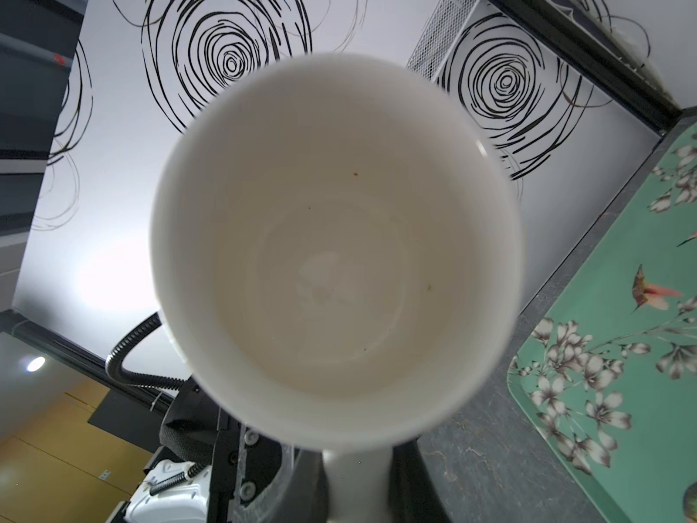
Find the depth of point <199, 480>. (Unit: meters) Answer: ~0.331 meters
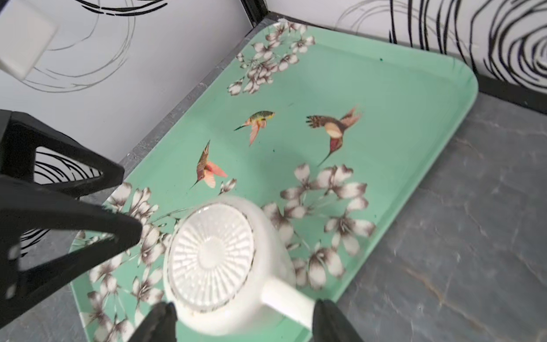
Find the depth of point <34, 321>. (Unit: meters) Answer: ~0.367 meters
